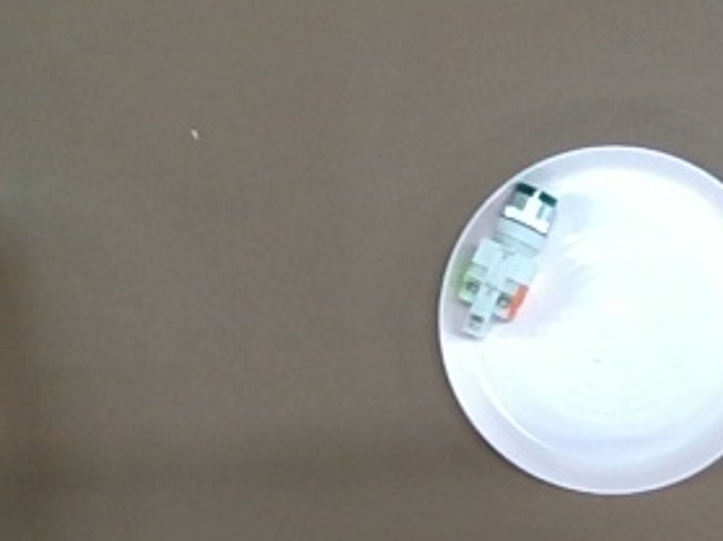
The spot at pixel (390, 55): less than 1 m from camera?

yes

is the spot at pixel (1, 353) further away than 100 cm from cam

no

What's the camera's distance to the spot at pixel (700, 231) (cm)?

52.3 cm

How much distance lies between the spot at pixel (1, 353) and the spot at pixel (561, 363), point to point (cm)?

32.1 cm

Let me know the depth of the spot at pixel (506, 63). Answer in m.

0.558 m

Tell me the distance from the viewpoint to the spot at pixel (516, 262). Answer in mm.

514 mm

